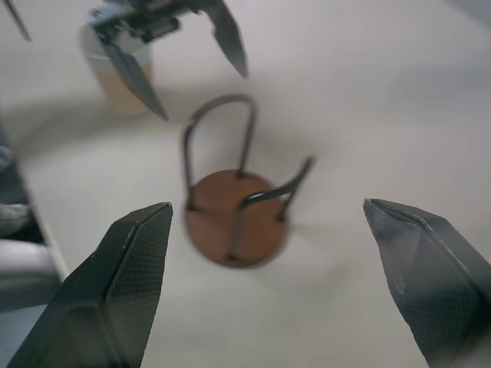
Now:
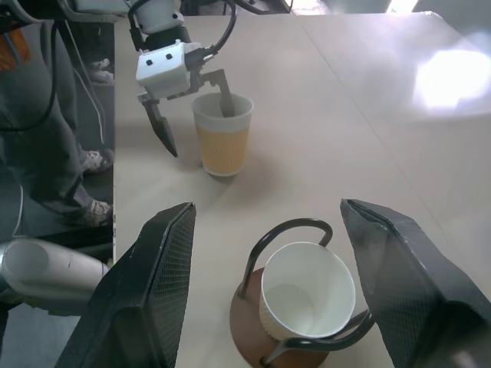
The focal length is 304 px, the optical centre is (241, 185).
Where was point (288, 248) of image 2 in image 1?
moved
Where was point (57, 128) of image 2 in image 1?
out of view
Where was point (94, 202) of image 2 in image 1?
[5, 206]
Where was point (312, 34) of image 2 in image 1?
out of view
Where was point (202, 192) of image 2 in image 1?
[124, 138]
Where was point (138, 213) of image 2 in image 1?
[60, 179]
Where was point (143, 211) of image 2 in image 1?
[66, 176]
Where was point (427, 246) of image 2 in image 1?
on the gripper
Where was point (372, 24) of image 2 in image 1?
out of view
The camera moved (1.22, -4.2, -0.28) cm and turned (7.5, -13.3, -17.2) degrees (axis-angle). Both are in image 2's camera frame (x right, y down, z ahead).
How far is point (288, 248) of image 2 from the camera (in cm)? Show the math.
In image 1: it moved, so can't triangulate
Depth ≈ 24.5 cm
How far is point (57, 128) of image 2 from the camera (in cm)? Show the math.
In image 1: out of view, so can't triangulate
Depth ≈ 77.5 cm
